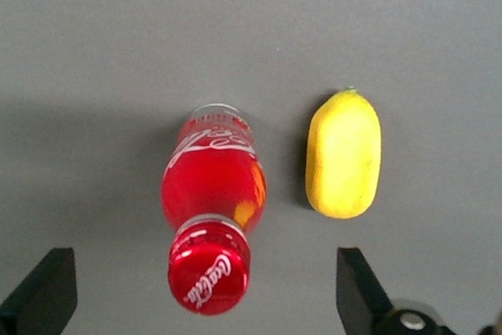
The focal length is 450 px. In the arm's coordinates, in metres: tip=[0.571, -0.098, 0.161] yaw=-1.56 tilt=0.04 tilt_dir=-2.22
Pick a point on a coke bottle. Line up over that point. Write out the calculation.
Coke bottle: pixel (211, 196)
Spot straight below the gripper: (201, 256)
Gap right in the image ≈ 0.004 m
Gap up in the image ≈ 0.012 m
Image right, in the arm's axes = (cos(yaw), sin(yaw)) = (cos(-1.56), sin(-1.56)) = (0.011, -1.000)
Image up, in the arm's axes = (-sin(yaw), cos(yaw)) = (1.000, 0.011)
Move = gap right × image right + gap up × image up = 0.004 × (0.011, -1.000) + 0.012 × (1.000, 0.011) = (0.012, -0.004) m
New position = tip + move = (0.571, -0.098) + (0.012, -0.004) = (0.583, -0.102) m
Distance to move = √(0.012² + (-0.004)²) = 0.013 m
Lined up before moving (within 0.02 m)? 0.013 < 0.02, so yes
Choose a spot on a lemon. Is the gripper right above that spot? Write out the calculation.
Lemon: pixel (343, 152)
Spot straight below the gripper: (201, 256)
Gap right in the image ≈ 0.084 m
Gap up in the image ≈ 0.002 m
Image right, in the arm's axes = (cos(yaw), sin(yaw)) = (cos(-1.56), sin(-1.56)) = (0.011, -1.000)
Image up, in the arm's axes = (-sin(yaw), cos(yaw)) = (1.000, 0.011)
Move = gap right × image right + gap up × image up = 0.084 × (0.011, -1.000) + 0.002 × (1.000, 0.011) = (0.003, -0.084) m
New position = tip + move = (0.571, -0.098) + (0.003, -0.084) = (0.574, -0.182) m
Distance to move = √(0.003² + (-0.084)²) = 0.084 m
Lined up (within 0.02 m)? 0.084 ≥ 0.02, so no
